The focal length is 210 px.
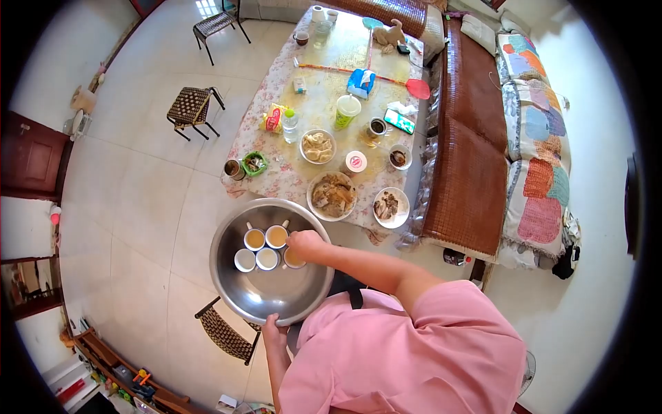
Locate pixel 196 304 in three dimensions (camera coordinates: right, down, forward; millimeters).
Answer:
(-864, 705, 1212)

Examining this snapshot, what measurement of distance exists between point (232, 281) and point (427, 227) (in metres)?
1.017

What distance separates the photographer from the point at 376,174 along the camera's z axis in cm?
91.9

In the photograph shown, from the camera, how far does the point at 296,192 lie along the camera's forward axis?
2.895 ft

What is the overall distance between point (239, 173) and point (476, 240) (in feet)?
4.489

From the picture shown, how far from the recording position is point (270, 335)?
18.69 inches

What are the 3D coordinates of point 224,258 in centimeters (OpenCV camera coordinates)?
(-28.0, 15.8, 58.4)

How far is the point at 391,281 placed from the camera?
1.246 feet

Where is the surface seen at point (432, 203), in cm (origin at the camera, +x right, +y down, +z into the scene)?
(66.3, -1.4, 109.8)

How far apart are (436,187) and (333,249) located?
92.8 centimetres

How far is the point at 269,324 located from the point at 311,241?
25.5 centimetres

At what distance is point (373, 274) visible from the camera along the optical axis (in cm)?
39.9

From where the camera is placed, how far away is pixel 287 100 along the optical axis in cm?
90.1

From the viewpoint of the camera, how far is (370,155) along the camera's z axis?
0.919 metres

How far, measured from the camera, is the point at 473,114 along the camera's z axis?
110.4cm

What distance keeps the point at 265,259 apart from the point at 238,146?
524 millimetres

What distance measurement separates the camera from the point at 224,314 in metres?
2.226

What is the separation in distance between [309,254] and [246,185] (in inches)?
20.24
